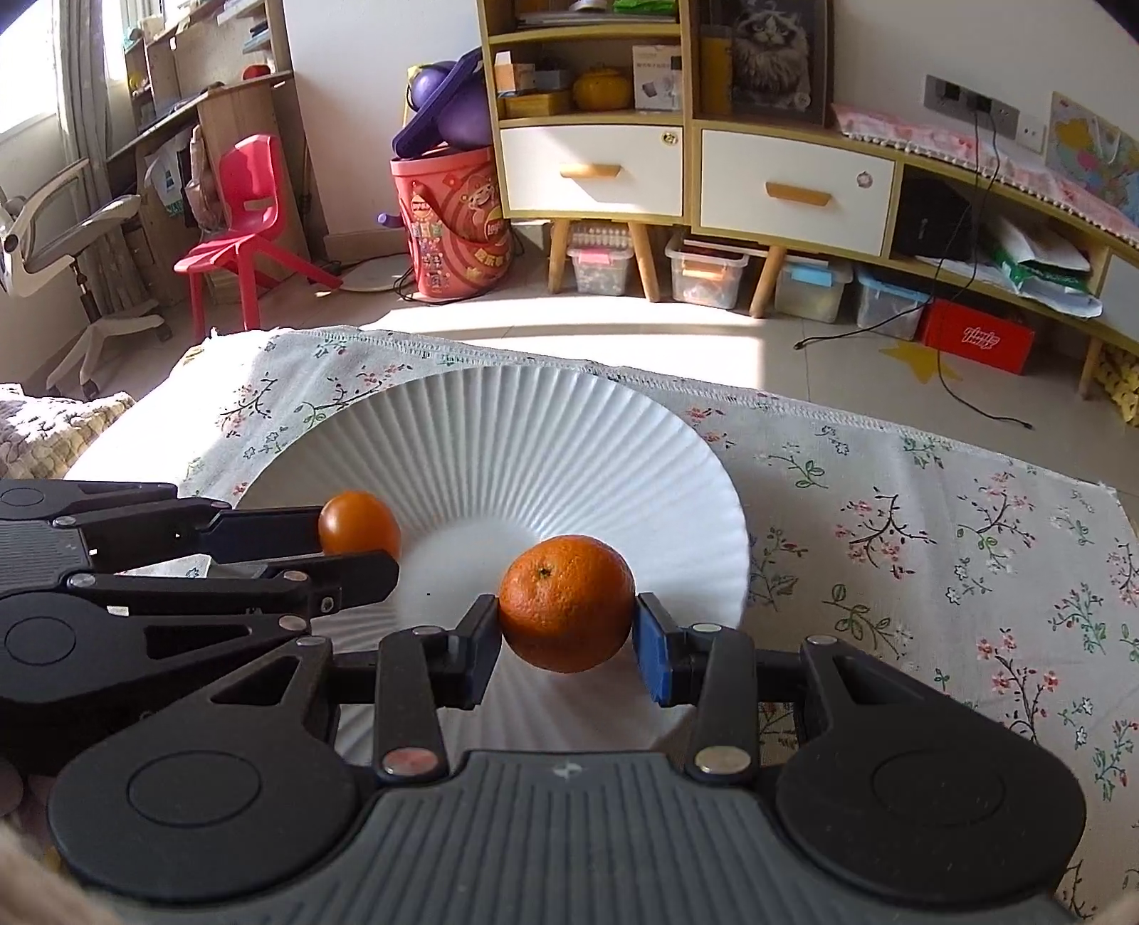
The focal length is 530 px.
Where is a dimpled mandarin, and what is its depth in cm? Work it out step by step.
Location: (567, 602)
Opposite edges: (560, 536), (573, 673)
Span in the image = √((573 - 560)² + (673 - 536)²) = 138 px
True span ≈ 3.5 cm
Depth = focal length · true span / span in the image = 530 · 3.5 / 138 = 13.4 cm
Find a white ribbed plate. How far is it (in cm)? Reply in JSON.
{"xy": [499, 435], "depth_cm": 24.6}
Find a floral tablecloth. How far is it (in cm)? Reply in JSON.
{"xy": [926, 513], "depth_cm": 22.7}
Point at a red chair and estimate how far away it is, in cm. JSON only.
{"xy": [243, 214], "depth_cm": 111.6}
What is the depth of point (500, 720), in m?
0.151
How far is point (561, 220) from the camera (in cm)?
99.5
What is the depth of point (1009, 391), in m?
0.798
